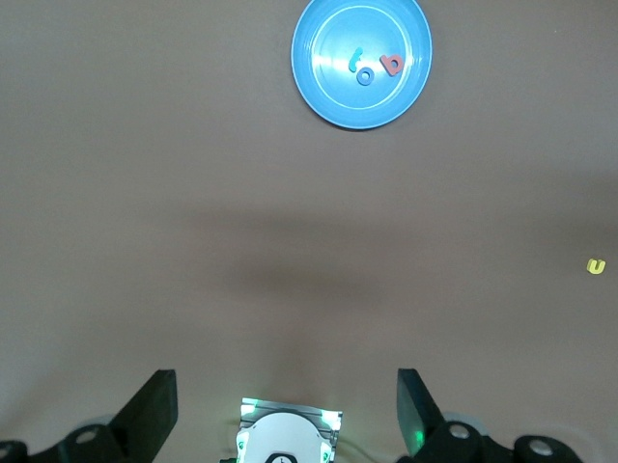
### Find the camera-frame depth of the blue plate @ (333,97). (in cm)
55.2 cm

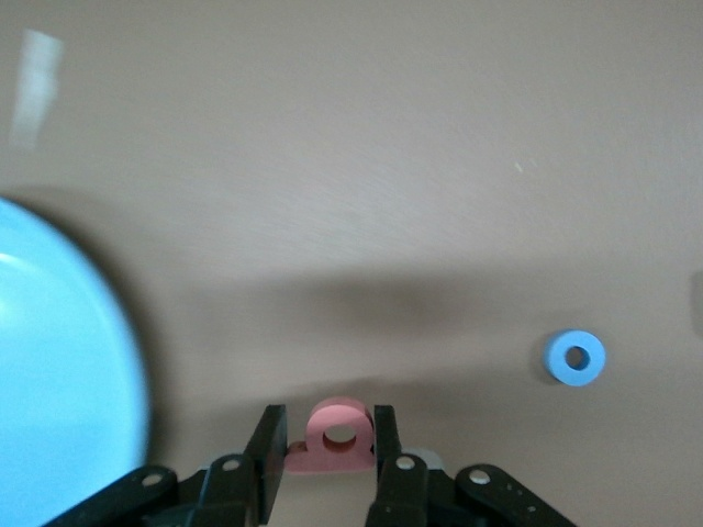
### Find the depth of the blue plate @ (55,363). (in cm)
19.2 cm

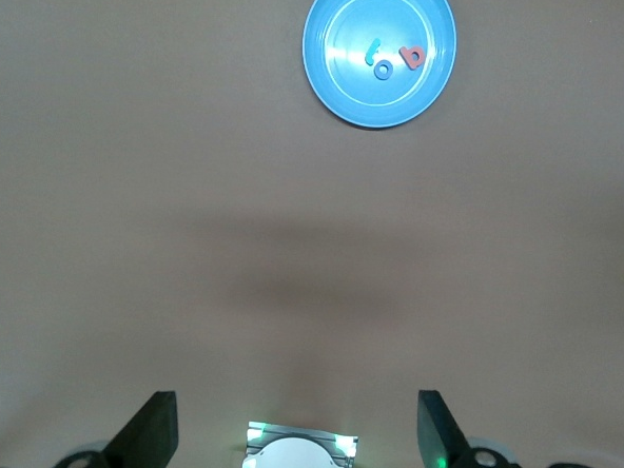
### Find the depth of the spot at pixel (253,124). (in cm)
57.9 cm

